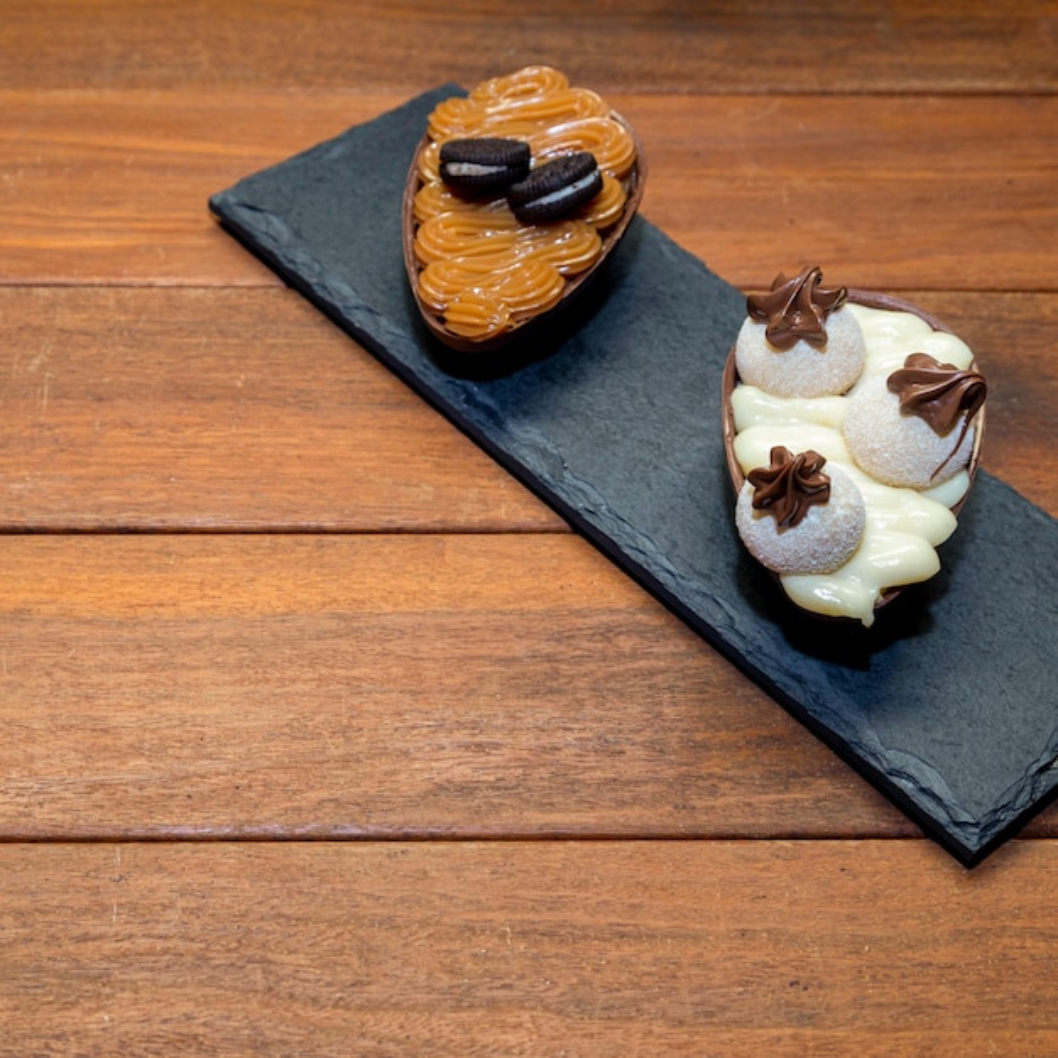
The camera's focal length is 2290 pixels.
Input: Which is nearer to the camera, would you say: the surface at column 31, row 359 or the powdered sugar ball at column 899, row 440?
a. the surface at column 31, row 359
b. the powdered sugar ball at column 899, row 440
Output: b
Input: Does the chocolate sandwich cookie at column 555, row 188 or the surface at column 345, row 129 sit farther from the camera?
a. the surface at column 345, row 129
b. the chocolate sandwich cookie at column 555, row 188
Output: a
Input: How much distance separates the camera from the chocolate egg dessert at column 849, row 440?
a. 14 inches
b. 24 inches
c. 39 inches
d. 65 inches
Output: b
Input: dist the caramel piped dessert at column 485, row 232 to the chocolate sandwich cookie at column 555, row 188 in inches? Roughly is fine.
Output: 1 inch
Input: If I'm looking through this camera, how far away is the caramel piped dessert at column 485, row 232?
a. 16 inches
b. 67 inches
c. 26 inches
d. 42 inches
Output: c
